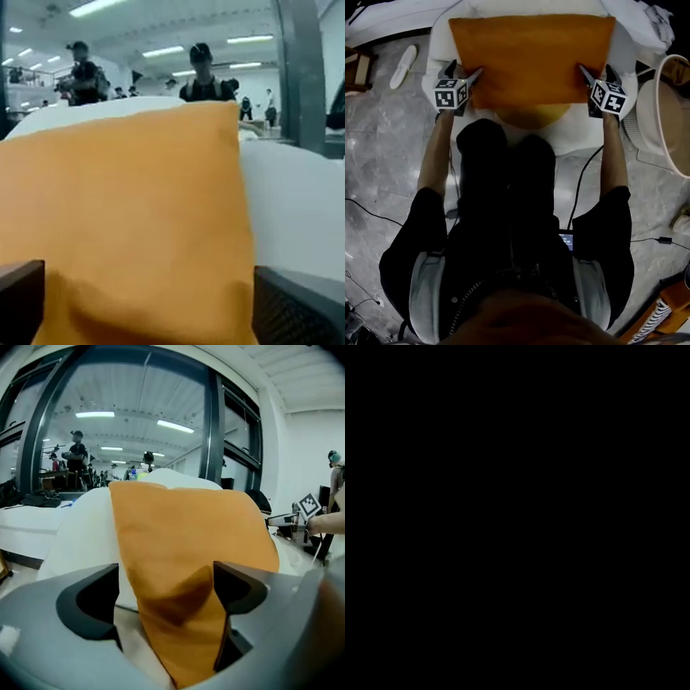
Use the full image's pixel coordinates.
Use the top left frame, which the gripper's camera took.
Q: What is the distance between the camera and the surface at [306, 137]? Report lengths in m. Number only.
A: 0.534
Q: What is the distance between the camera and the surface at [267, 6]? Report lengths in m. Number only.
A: 3.568
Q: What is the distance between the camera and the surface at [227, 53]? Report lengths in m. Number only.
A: 4.924
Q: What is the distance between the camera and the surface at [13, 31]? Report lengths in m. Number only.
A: 3.129
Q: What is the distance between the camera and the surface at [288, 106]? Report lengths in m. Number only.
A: 0.645
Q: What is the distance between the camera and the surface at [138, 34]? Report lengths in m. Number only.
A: 4.516
